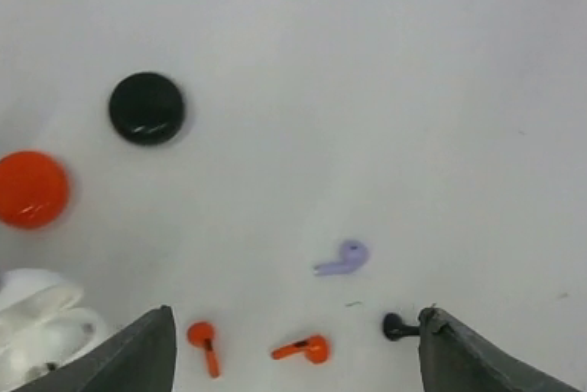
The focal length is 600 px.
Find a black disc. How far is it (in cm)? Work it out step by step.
Position in the image: (145, 107)
Edge pixels: (109, 108), (184, 108)
Size in pixels = 184 - 109 = 75 px
Actual size ~ 4.7 cm
Distance from the camera = focal length * actual size / size in pixels = 600 * 4.7 / 75 = 37.6 cm
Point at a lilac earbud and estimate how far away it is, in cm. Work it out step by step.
Position in the image: (353, 253)
Edge pixels: (328, 275), (362, 244)
Size in pixels = sqrt((362 - 328)**2 + (275 - 244)**2) = 46 px
Actual size ~ 2.7 cm
Distance from the camera = focal length * actual size / size in pixels = 600 * 2.7 / 46 = 35.2 cm
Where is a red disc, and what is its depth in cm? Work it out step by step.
Position in the image: (26, 187)
Edge pixels: (27, 150), (27, 228)
Size in pixels = 228 - 150 = 78 px
Actual size ~ 4.8 cm
Distance from the camera = focal length * actual size / size in pixels = 600 * 4.8 / 78 = 36.9 cm
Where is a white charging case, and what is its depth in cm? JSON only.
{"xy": [31, 329], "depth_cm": 20.4}
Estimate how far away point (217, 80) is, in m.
0.39
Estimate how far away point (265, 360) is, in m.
0.34
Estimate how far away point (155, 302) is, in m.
0.35
